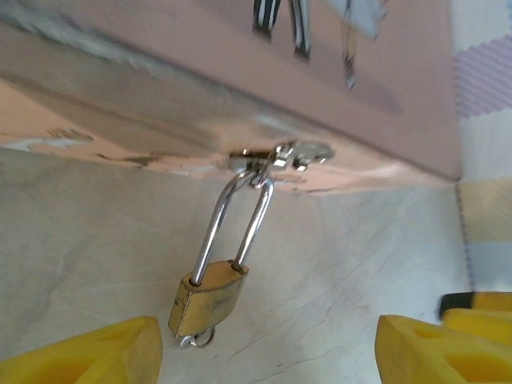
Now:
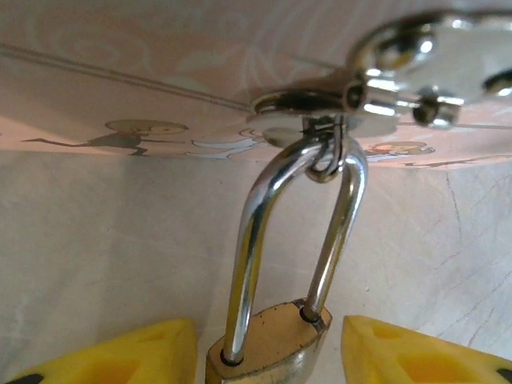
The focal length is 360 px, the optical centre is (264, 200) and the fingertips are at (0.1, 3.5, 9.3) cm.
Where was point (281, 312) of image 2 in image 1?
[220, 265]
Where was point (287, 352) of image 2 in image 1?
[224, 282]
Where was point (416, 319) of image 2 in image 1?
[295, 291]
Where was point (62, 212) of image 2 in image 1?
[89, 198]
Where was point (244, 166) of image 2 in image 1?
[195, 181]
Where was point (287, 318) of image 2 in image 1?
[224, 268]
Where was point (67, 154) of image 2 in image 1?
[94, 163]
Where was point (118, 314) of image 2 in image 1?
[117, 265]
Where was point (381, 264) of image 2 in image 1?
[275, 252]
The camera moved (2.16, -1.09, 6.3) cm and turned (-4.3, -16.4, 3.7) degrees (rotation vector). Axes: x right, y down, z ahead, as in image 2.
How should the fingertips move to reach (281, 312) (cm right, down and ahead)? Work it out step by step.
In image 1: (220, 265)
Lens distortion: small
Without the rotation = (220, 265) rotated by (4.3, 16.4, -3.7) degrees = (327, 237)
Shift in y = 237 - 312 = -75 px
Pixels from centre = 237 - 200 = 37 px
Depth = (focal length · move down - pixels from centre · move ahead) / shift = (360 · (-1.09) - 37 · 6.3) / (-75) = (-392.4 - 233.1) / (-75) = -625.5 / (-75) = 8.3 cm
Right of the camera = (x - centre x) · depth / focal length = (281 - 264) · 8.3 / 360 = 0.4 cm
Down from the camera = (y - centre y) · depth / focal length = (312 - 200) · 8.3 / 360 = 2.6 cm
From the fingertips = (right, down, depth) - fingertips = (0.4, 2.6, 8.3) - (0.1, 3.5, 9.3) = (0.3, -0.9, -1.0) cm
Would the fingertips close on that exact spot? maybe
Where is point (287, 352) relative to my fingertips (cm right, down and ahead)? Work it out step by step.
In image 1: (224, 282)
Lens distortion: small
Without the rotation = (224, 282) rotated by (4.3, 16.4, -3.7) degrees = (332, 254)
Shift in y = 254 - 352 = -98 px
Pixels from centre = 254 - 200 = 54 px
Depth = (focal length · move down - pixels from centre · move ahead) / shift = (360 · (-1.09) - 54 · 6.3) / (-98) = (-392.4 - 340.2) / (-98) = -732.6 / (-98) = 7.5 cm
Right of the camera = (x - centre x) · depth / focal length = (287 - 264) · 7.5 / 360 = 0.5 cm
Down from the camera = (y - centre y) · depth / focal length = (352 - 200) · 7.5 / 360 = 3.2 cm
From the fingertips = (right, down, depth) - fingertips = (0.5, 3.2, 7.5) - (0.1, 3.5, 9.3) = (0.4, -0.3, -1.8) cm
Would the fingertips close on that exact spot? maybe
